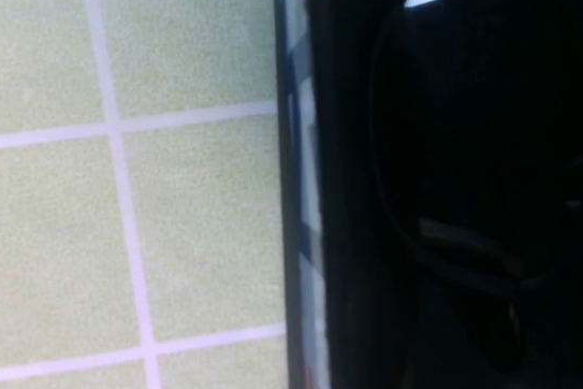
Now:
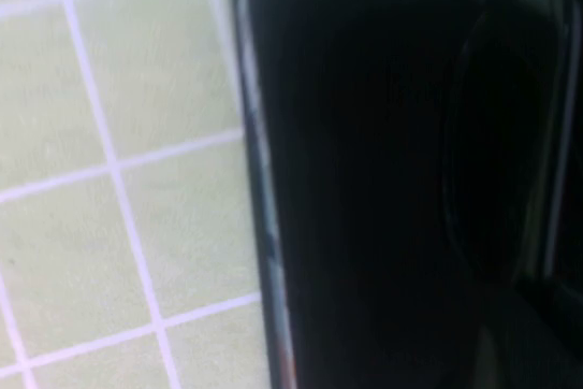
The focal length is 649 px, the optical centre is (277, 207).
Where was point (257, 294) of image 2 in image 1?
[285, 325]
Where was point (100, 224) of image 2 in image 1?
[86, 203]
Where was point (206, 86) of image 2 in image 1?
[255, 31]
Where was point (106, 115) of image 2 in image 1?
[113, 54]
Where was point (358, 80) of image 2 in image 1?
[477, 43]
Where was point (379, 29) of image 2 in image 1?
out of view
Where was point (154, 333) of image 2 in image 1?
[141, 360]
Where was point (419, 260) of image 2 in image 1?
[530, 313]
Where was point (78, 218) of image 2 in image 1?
[58, 192]
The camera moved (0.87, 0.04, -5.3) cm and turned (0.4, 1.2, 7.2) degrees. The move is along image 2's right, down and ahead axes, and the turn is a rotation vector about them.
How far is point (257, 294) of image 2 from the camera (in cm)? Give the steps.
Same point in image 1: (285, 325)
Lens distortion: small
Corrected for the turn = (285, 325) rotated by (-0.4, -1.2, -7.2) degrees = (286, 329)
Shift in y = 329 - 294 = 35 px
Pixels from centre = 329 - 207 = 122 px
Depth = (focal length * move down - pixels from centre * move ahead) / shift = (649 * 0.04 - 122 * (-5.3)) / 35 = (25.96 - (-646.6)) / 35 = 672.56 / 35 = 19.2 cm
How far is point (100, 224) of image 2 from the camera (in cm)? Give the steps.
Same point in image 1: (86, 203)
Lens distortion: small
Corrected for the turn = (86, 203) rotated by (-0.4, -1.2, -7.2) degrees = (72, 232)
Shift in x = 72 - 100 = -28 px
Pixels from centre = 72 - 277 = -205 px
Depth = (focal length * move right - pixels from centre * move ahead) / shift = (649 * 0.87 - (-205) * (-5.3)) / (-28) = (564.63 - 1086.5) / (-28) = -521.87 / (-28) = 18.6 cm
